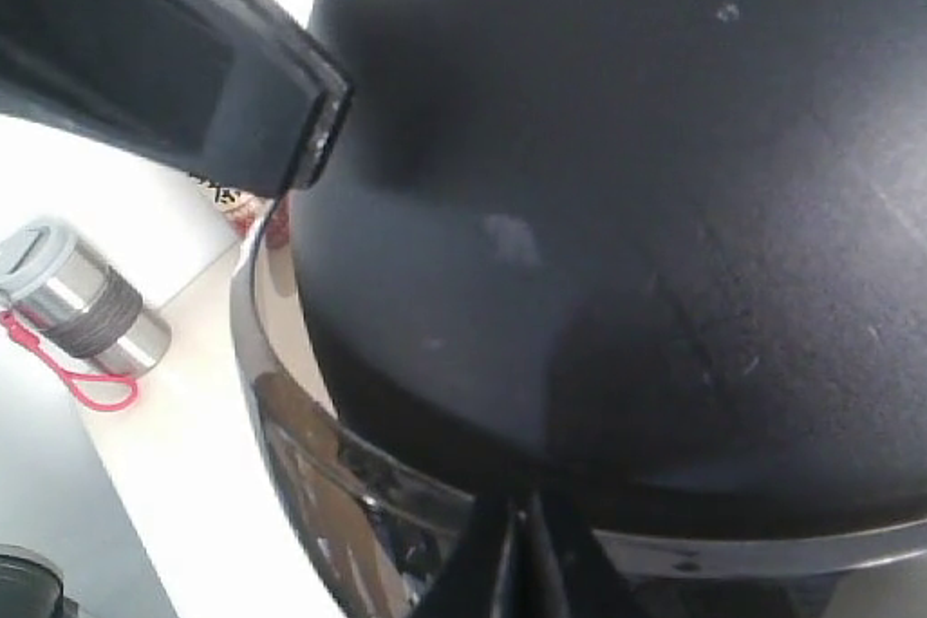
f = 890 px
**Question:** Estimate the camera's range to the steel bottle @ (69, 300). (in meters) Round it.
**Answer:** Around 0.76 m

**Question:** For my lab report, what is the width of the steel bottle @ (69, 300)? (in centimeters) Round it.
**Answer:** Around 8 cm

